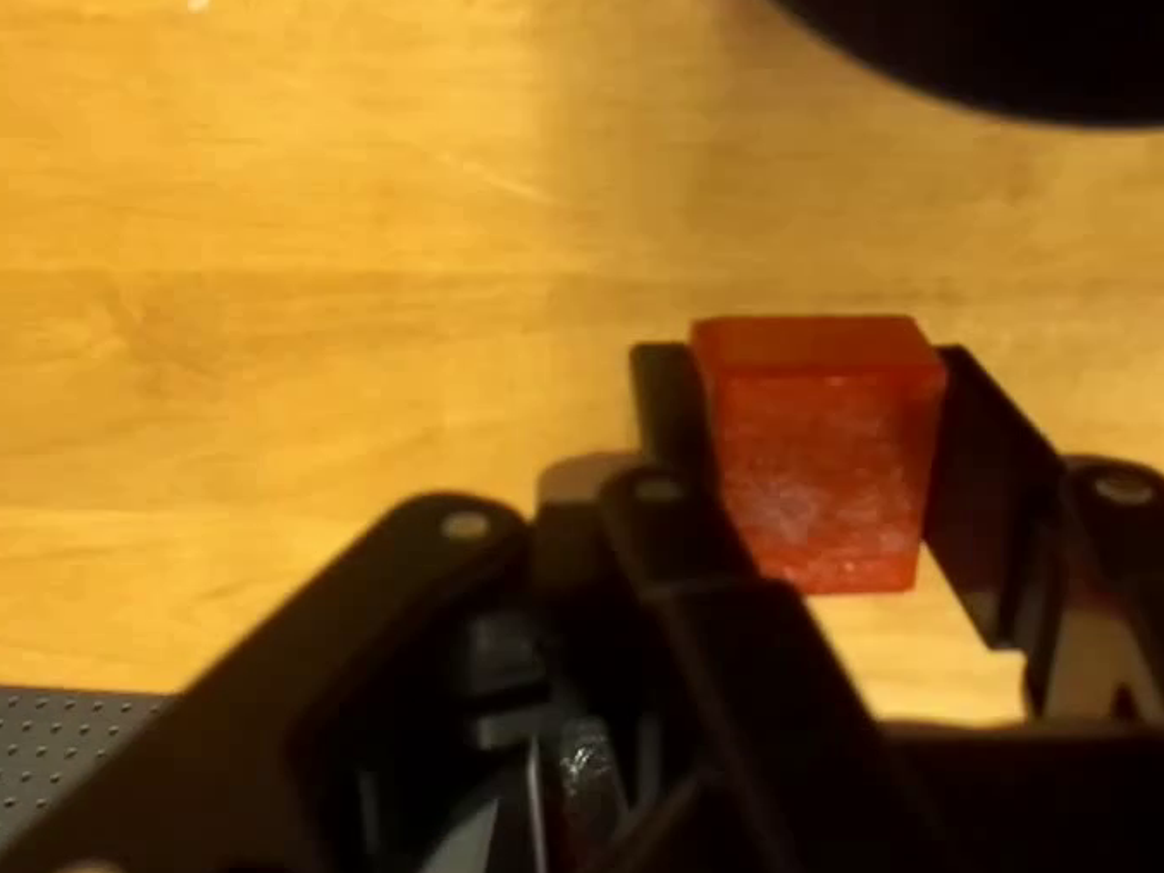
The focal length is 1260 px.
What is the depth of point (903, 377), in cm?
15.0
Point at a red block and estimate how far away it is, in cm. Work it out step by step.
Pixel: (823, 386)
Edges: (715, 455), (932, 455)
Apparent size = 932 − 715 = 217 px
Real size ≈ 2.7 cm
Distance = focal length × real size / apparent size = 1260 × 2.7 / 217 = 15.7 cm
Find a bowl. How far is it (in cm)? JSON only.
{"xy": [1152, 11], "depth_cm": 22.8}
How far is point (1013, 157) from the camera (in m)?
0.28
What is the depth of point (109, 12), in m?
0.29
